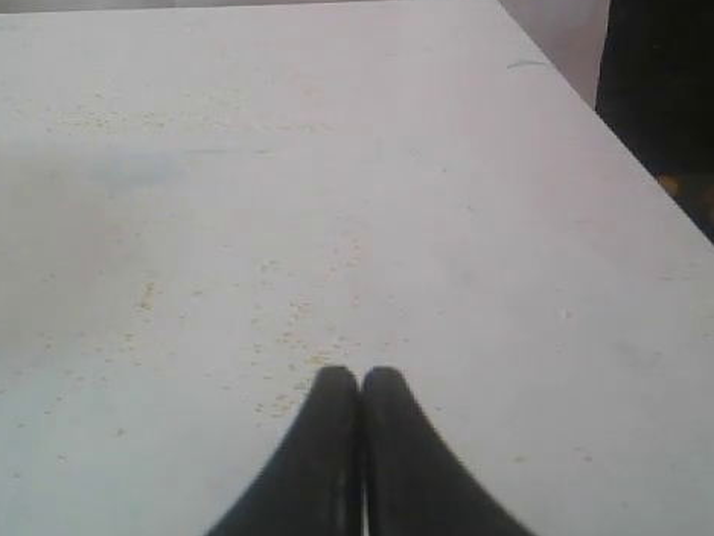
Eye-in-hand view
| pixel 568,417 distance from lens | 31.7 centimetres |
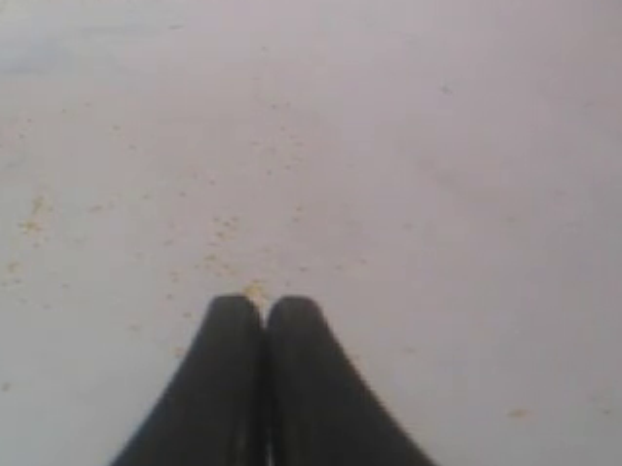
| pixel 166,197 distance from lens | 37.4 centimetres |
